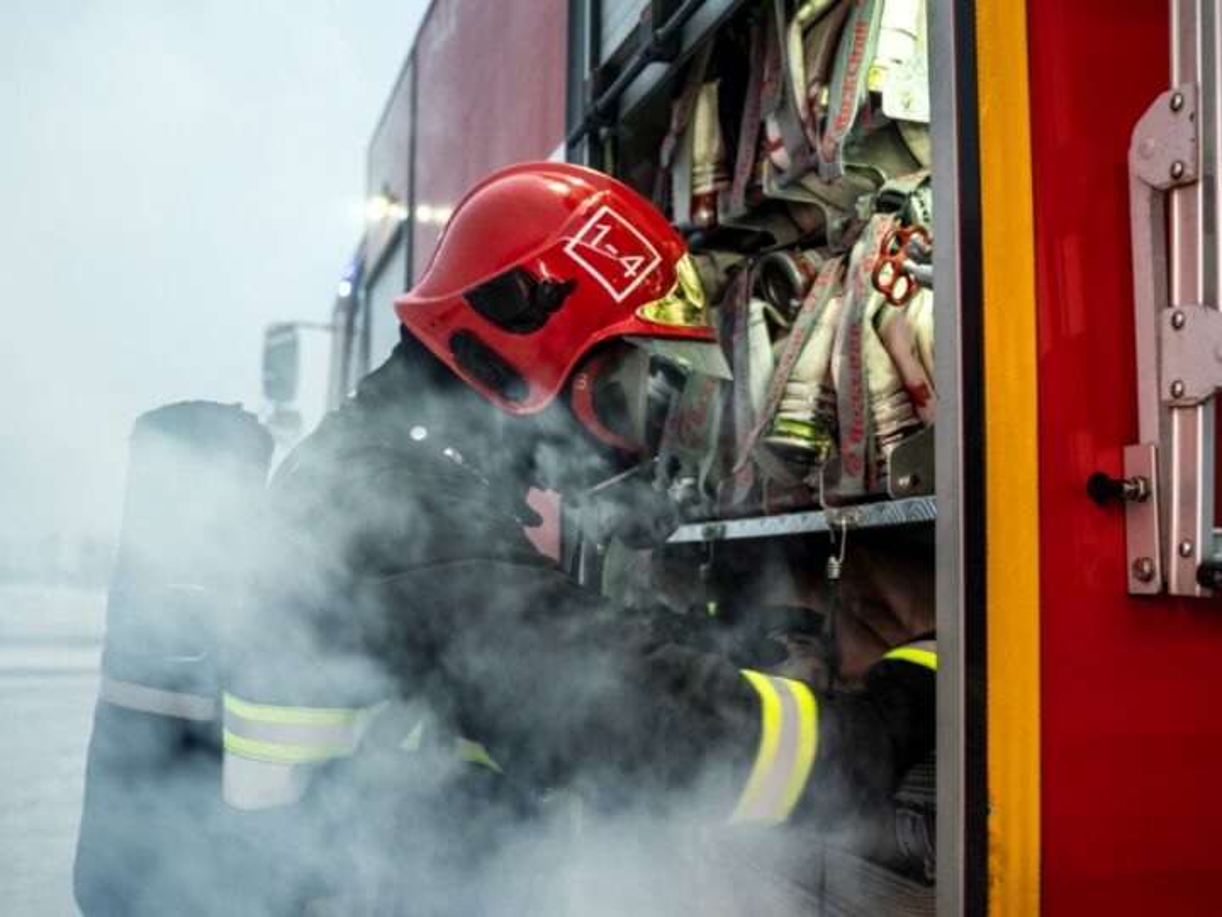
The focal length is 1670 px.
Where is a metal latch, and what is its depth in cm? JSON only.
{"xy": [1170, 350], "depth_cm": 122.6}
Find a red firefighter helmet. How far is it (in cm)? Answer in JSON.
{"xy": [555, 282], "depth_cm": 169.5}
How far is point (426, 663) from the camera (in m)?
1.433
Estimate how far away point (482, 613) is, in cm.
140.1
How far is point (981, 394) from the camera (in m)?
1.235
